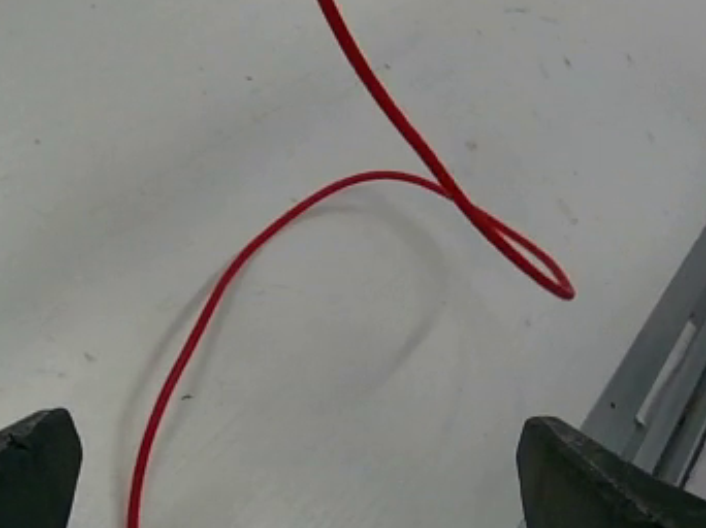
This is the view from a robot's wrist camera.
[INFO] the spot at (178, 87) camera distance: 0.29 m.
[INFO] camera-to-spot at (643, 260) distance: 0.37 m.
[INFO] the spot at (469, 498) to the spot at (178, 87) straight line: 0.17 m.
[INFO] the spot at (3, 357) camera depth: 0.21 m.
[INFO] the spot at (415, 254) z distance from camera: 0.31 m.
